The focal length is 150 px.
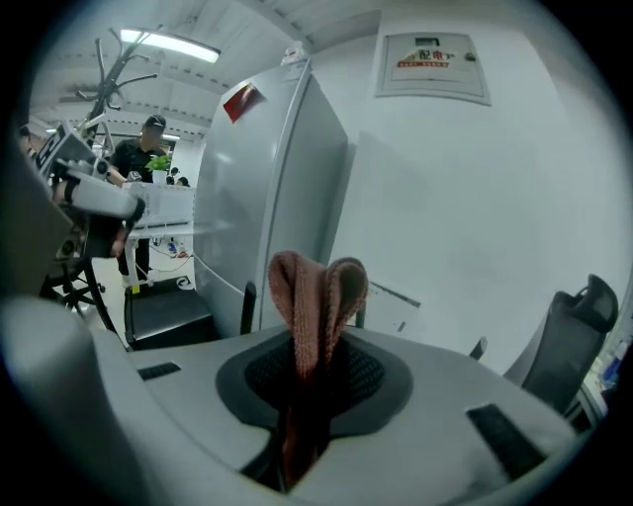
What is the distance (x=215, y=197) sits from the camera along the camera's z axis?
1.626 ft

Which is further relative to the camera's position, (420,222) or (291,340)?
(420,222)

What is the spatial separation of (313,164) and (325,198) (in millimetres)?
226

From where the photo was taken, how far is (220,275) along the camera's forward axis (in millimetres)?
541

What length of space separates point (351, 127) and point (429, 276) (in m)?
0.667

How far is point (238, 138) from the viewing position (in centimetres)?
40.6

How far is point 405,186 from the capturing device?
1.459 feet

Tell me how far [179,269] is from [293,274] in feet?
8.164

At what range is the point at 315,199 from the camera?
63.5 centimetres

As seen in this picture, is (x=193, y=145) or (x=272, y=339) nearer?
(x=272, y=339)

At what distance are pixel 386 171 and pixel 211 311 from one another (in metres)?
1.006

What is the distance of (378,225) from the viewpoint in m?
0.516

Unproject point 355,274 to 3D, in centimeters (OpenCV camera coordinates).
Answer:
(2.3, 1.5, 8.7)

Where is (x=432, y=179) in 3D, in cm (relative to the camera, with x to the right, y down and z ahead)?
(37.7, -22.8, 38.7)

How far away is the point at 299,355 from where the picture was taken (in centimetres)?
7.1

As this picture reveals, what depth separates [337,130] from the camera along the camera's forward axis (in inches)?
23.72

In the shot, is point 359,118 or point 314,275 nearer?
point 314,275
